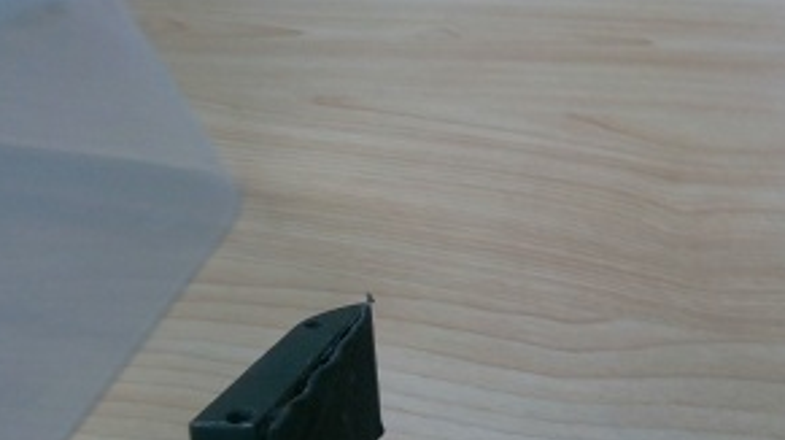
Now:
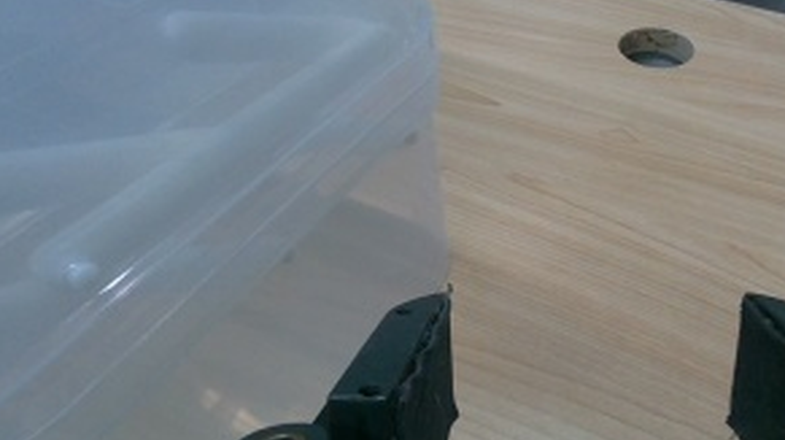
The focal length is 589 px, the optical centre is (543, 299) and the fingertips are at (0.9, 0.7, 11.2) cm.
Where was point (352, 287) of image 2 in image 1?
[109, 248]
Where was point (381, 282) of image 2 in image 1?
[152, 237]
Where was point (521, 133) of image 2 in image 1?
[323, 55]
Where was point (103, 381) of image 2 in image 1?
out of view
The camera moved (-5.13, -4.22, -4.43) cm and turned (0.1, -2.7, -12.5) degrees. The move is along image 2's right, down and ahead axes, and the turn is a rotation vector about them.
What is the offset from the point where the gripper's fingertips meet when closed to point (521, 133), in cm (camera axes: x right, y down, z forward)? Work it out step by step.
Match in image 1: (323, 55)
Lens distortion: small
With the camera's turn undone = (323, 55) rotated by (-0.1, 2.7, 12.5) degrees = (411, 21)
Shift in y = 21 − 133 = -112 px
Pixels from centre = 21 − 299 = -278 px
Depth = (focal length × move down − pixels from centre × move ahead) / shift = (589 × (-4.22) − (-278) × (-4.43)) / (-112) = (-2485.58 − 1231.54) / (-112) = -3717.12 / (-112) = 33.2 cm
Right of the camera = (x − centre x) × depth / focal length = (521 − 543) × 33.2 / 589 = -1.2 cm
Down from the camera = (y − centre y) × depth / focal length = (133 − 299) × 33.2 / 589 = -9.4 cm
Offset = (right, down, depth) − fingertips = (-1.2, -9.4, 33.2) − (0.9, 0.7, 11.2) = (-2.1, -10.1, 22.0) cm
Between the fingers? no
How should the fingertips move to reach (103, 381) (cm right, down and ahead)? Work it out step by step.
Match in image 1: out of view, so can't triangulate
Depth ≈ 11.9 cm
Right of the camera = (x − centre x) × depth / focal length = (103 − 543) × 11.9 / 589 = -8.9 cm
Down from the camera = (y − centre y) × depth / focal length = (381 − 299) × 11.9 / 589 = 1.7 cm
Offset = (right, down, depth) − fingertips = (-8.9, 1.7, 11.9) − (0.9, 0.7, 11.2) = (-9.8, 1.0, 0.7) cm
Between the fingers? no
